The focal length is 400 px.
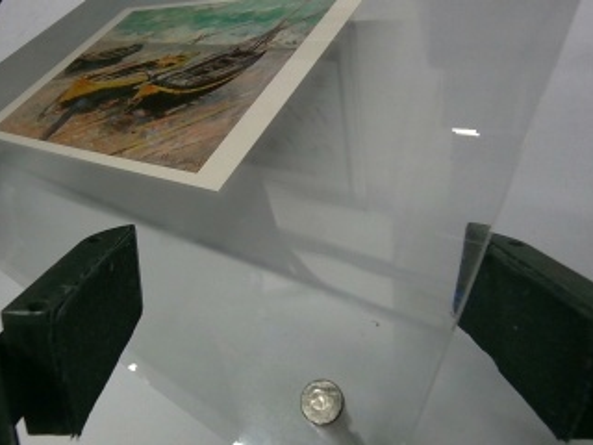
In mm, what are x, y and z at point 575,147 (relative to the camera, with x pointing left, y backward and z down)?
(-93, -142, -25)

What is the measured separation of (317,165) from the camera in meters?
0.178

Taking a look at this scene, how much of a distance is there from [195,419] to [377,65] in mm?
170

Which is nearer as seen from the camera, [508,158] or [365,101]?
[508,158]

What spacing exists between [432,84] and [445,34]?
1.08 inches

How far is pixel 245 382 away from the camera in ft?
0.487

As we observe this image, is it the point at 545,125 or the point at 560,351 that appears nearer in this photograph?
the point at 560,351

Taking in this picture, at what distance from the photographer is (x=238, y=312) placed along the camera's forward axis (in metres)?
0.162

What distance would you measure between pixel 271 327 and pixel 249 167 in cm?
7.8

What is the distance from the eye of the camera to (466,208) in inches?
5.74

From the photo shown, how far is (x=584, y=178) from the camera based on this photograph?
136 millimetres

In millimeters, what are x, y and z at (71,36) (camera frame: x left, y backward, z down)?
(195, -332, -162)

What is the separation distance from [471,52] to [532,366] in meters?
0.138

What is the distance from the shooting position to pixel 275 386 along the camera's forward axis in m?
0.144

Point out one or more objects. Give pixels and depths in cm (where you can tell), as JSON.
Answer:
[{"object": "small silver pin", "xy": [321, 401]}, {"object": "sheet", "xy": [317, 306], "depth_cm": 15.1}]

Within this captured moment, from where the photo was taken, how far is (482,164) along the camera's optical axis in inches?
5.96

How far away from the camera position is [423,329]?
0.135m

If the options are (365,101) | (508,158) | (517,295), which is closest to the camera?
(517,295)
